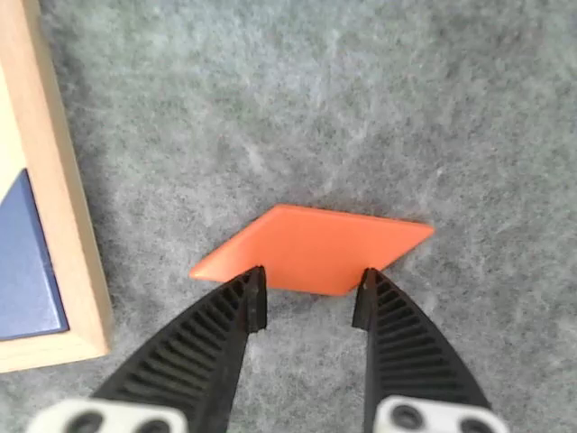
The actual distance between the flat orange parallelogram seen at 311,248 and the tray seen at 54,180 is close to 3 inches.
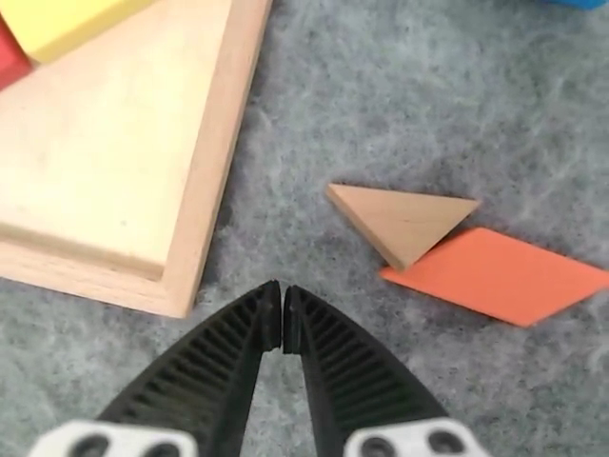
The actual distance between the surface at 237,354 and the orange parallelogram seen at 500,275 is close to 3 inches.
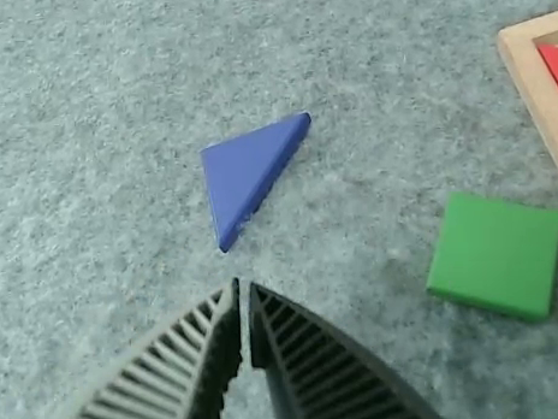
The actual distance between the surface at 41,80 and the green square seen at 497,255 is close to 9 inches.
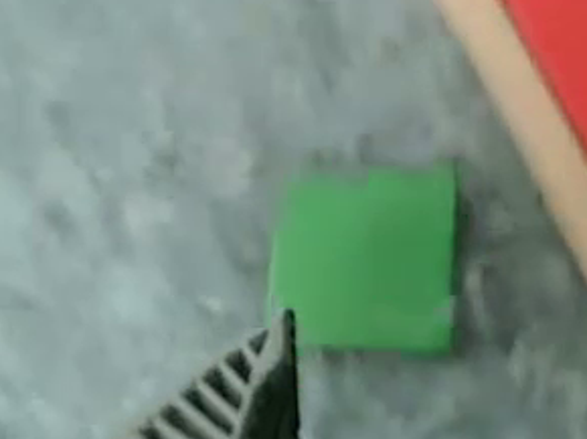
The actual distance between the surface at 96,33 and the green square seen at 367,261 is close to 3 inches.
